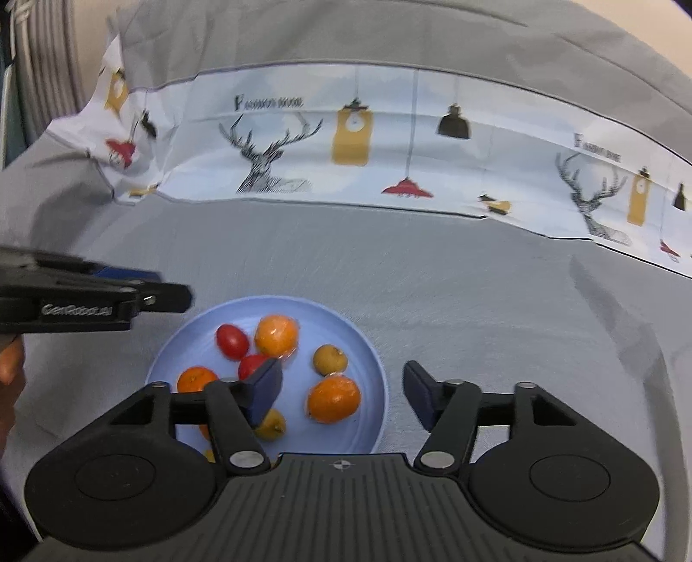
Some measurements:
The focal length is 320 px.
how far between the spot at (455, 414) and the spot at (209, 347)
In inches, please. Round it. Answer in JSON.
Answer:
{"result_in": 10}
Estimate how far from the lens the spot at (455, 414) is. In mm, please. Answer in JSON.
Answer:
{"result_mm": 75}
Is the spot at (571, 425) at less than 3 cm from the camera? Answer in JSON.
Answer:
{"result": false}
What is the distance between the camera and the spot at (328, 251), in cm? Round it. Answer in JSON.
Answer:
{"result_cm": 38}
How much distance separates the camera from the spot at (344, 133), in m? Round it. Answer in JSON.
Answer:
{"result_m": 0.50}
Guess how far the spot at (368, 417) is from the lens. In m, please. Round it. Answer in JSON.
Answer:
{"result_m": 0.23}
